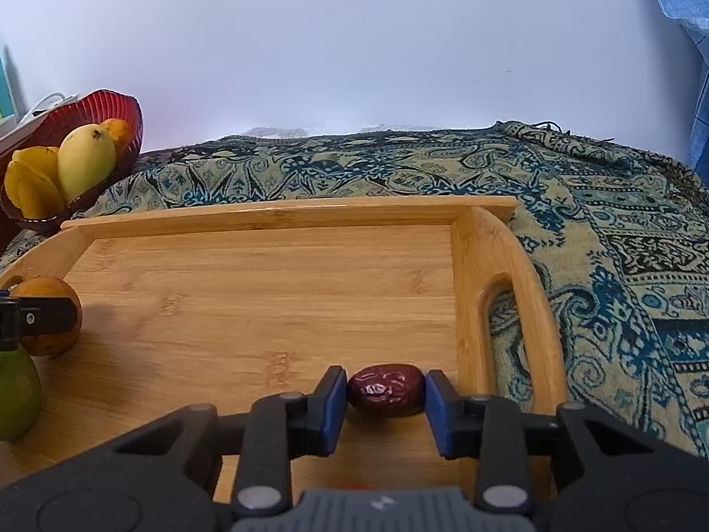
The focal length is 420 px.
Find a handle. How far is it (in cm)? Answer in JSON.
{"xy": [536, 329], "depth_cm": 16.0}
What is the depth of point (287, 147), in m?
0.48
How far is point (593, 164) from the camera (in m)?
0.40
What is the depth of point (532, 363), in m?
0.15
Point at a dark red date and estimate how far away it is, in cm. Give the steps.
Pixel: (387, 390)
Endpoints: (386, 364), (386, 417)
Size in the image = 417 - 364 = 53 px
Actual size ~ 1.8 cm
Depth = focal length * actual size / size in the image = 420 * 1.8 / 53 = 14.3 cm
